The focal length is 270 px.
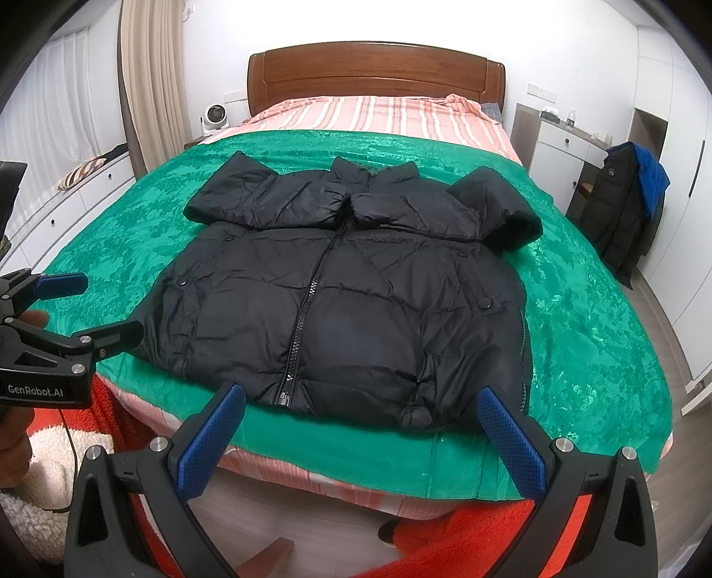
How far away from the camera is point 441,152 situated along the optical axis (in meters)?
0.868

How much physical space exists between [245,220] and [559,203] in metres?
2.035

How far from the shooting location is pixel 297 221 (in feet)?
1.349

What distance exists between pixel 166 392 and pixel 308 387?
0.607 feet

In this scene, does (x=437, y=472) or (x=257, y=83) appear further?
(x=257, y=83)

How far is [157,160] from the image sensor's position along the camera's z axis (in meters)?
1.553

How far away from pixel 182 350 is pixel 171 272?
0.445 ft

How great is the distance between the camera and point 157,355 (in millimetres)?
247

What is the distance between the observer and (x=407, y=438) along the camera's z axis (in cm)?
24.5

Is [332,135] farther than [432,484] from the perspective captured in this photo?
Yes

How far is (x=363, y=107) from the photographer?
1.329 metres

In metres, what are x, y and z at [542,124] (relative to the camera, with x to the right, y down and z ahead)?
(1.164, -1.141, 1.112)

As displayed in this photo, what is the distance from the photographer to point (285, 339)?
0.864 feet

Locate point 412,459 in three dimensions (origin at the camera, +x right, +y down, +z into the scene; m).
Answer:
(0.055, 0.152, 0.234)

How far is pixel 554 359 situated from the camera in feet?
0.966

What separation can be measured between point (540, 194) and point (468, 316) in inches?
27.99

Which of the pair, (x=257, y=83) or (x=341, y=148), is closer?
(x=341, y=148)
